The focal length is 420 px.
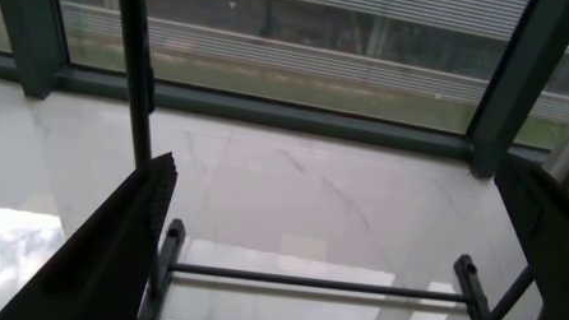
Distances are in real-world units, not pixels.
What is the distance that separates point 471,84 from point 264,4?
0.740 m

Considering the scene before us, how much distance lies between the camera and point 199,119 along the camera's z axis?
1.430 m

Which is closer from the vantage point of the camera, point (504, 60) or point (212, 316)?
point (212, 316)

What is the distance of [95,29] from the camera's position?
1405 mm

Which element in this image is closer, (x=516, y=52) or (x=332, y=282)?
(x=332, y=282)

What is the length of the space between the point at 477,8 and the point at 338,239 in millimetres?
833

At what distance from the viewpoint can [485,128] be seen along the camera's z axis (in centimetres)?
140.5

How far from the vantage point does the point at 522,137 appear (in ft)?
4.852

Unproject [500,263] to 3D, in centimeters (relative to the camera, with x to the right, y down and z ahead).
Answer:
(58.6, 28.2, 110.8)

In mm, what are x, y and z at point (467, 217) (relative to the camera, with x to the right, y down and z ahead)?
(550, 174, 1241)

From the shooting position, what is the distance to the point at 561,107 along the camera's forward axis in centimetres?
139.9

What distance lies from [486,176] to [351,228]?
0.592 metres

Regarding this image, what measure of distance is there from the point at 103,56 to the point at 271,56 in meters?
0.569

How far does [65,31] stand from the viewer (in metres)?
1.412

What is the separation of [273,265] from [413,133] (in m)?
0.761

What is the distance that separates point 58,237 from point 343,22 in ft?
3.288

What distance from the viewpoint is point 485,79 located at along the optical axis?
1.404 metres

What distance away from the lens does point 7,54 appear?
145.0cm

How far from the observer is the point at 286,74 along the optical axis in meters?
1.444

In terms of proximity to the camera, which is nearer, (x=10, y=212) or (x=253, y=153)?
(x=10, y=212)

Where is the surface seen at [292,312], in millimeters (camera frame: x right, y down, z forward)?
(17, 333, 897)
